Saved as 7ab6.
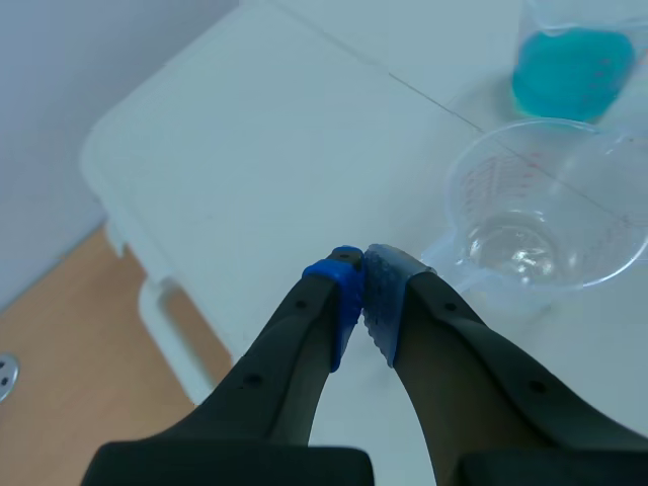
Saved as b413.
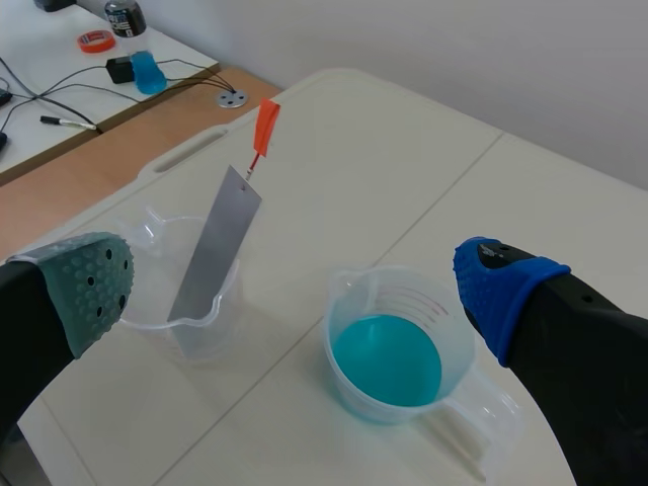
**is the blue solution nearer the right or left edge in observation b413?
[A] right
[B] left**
[B]

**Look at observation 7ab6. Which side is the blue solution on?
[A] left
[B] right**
[B]

